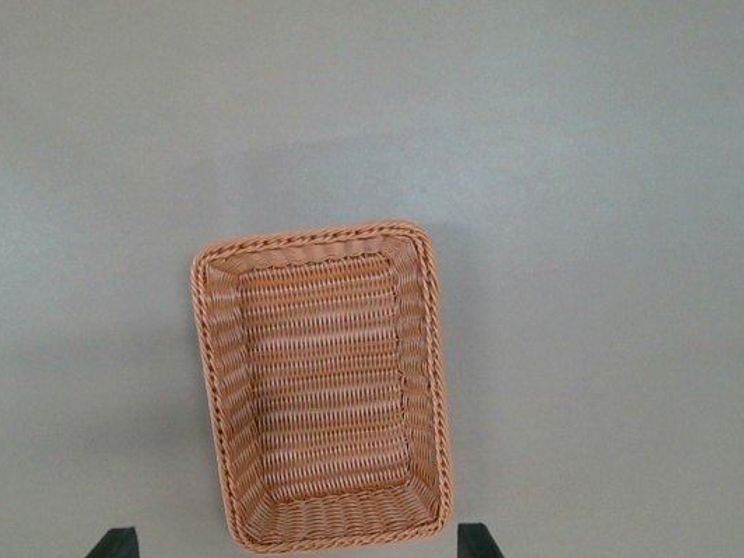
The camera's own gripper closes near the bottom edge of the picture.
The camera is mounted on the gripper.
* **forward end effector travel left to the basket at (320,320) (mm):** 436
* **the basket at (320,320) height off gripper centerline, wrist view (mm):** up by 28
